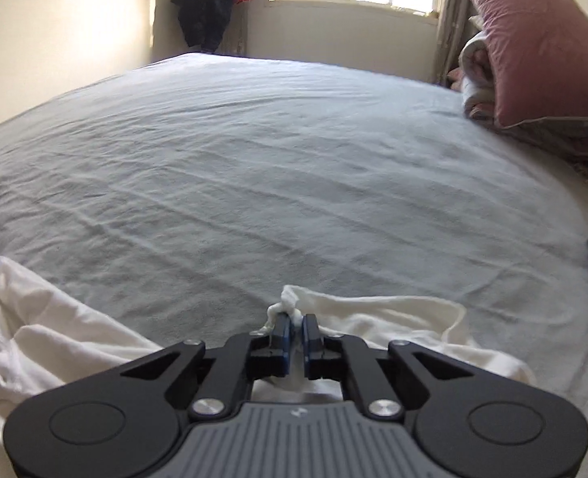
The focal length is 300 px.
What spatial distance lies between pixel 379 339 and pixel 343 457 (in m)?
0.11

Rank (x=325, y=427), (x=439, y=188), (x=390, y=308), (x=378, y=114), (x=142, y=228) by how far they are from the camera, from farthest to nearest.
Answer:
(x=378, y=114), (x=439, y=188), (x=142, y=228), (x=390, y=308), (x=325, y=427)

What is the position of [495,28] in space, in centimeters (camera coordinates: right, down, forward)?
(51.5, -54.8, 49.4)

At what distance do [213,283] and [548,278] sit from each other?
11.92 inches

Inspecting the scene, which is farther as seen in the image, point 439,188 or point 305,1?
point 305,1

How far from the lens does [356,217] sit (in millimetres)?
267

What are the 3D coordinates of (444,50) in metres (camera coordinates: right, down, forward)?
(1.068, -1.363, 1.647)

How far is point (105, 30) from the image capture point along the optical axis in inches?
53.71

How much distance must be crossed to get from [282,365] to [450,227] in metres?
0.24

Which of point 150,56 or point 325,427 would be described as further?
point 150,56

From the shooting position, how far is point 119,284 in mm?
185

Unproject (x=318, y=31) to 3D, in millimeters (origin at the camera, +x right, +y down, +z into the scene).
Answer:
(193, -1711, 2049)

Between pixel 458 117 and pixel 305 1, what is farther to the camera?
pixel 305 1

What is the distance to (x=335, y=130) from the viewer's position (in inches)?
17.97

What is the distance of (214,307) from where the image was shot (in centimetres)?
17.9

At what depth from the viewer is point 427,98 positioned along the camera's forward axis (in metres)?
0.83

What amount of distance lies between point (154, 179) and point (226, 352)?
277 mm

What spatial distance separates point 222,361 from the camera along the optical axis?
7.7 centimetres

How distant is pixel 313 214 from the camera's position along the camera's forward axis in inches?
10.46

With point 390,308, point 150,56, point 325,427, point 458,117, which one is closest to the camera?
point 325,427

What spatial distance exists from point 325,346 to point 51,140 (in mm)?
650

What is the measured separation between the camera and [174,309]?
0.572ft

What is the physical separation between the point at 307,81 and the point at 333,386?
0.89m
